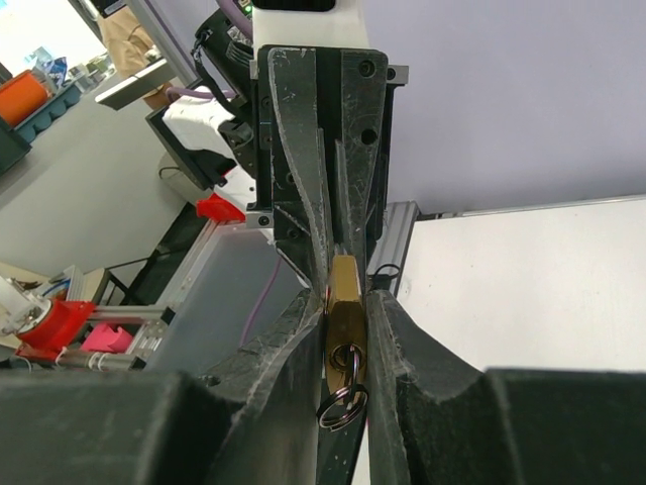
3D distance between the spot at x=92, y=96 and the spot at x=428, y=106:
2361 mm
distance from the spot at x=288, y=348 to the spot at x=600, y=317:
602 mm
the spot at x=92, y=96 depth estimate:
2476 mm
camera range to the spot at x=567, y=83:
599 mm
